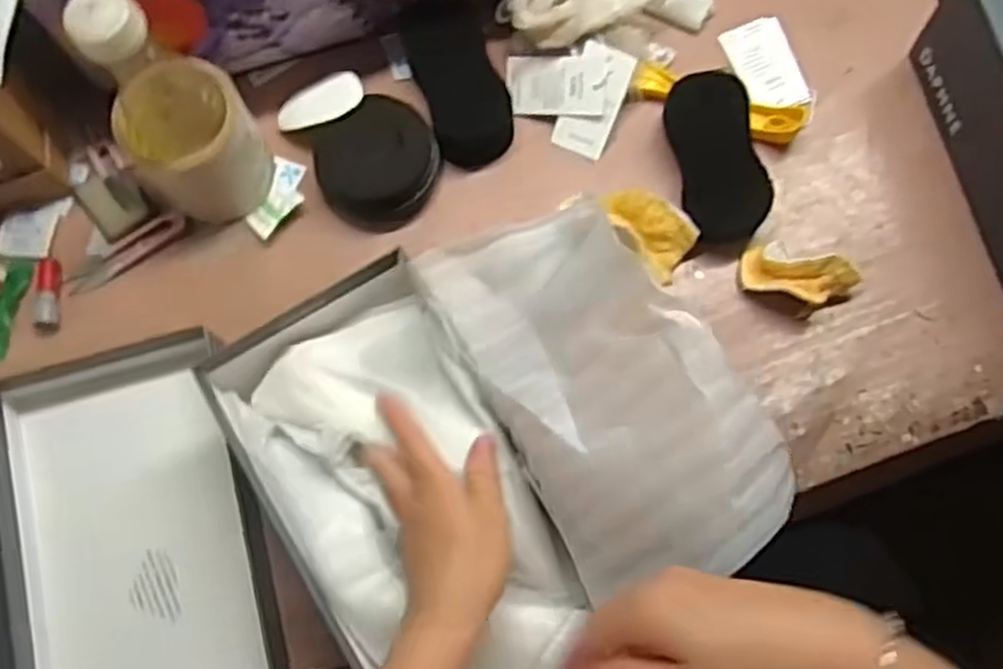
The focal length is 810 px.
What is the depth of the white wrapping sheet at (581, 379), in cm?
47.8
